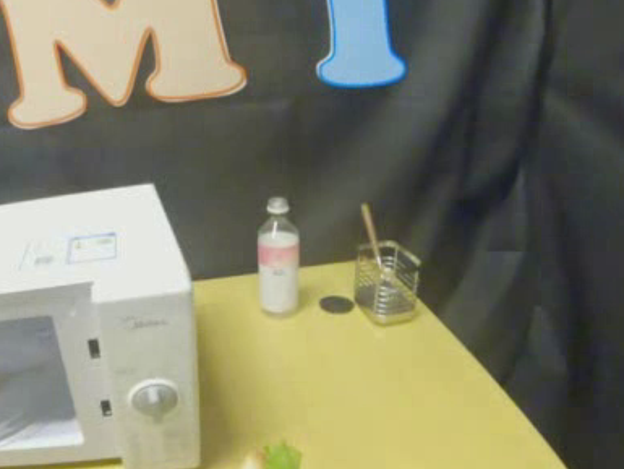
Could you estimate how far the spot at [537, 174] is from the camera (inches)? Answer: 39.5
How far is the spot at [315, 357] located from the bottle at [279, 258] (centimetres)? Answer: 17.0
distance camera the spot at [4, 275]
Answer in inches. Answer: 15.4
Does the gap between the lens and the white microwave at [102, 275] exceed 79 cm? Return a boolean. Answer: False
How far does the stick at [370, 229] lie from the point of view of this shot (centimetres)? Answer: 83.9
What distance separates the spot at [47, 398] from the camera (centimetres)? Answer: 49.3
